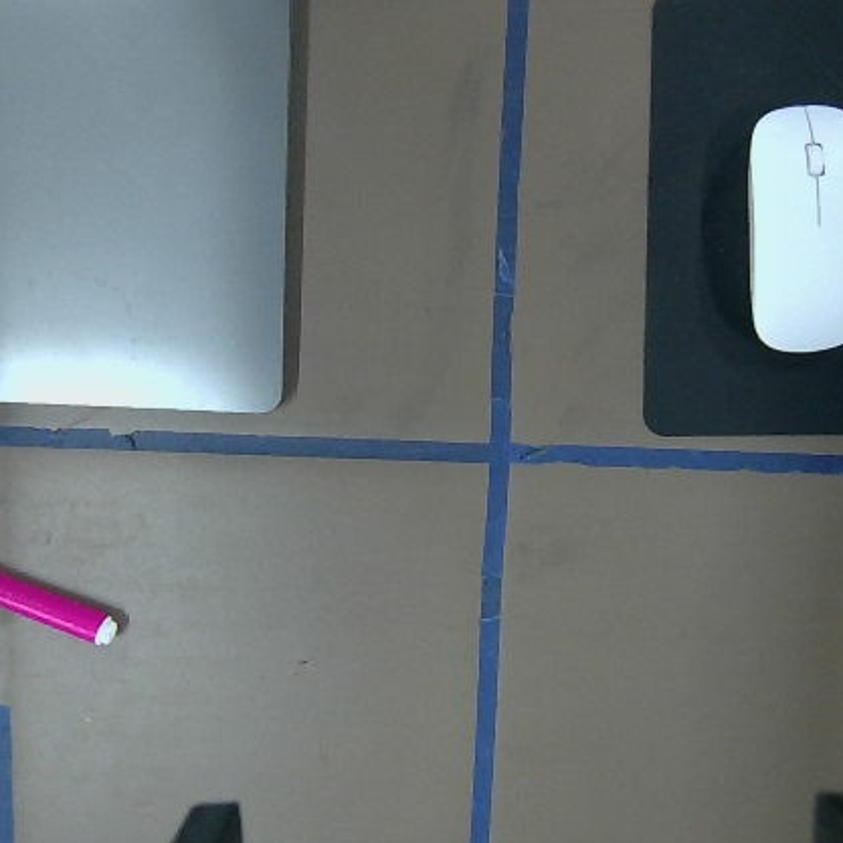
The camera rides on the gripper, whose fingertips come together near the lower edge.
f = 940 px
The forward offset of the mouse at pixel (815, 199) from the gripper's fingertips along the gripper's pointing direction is 0.287 m.
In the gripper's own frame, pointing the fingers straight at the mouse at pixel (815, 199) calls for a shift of 0.152 m to the right and 0.156 m up.
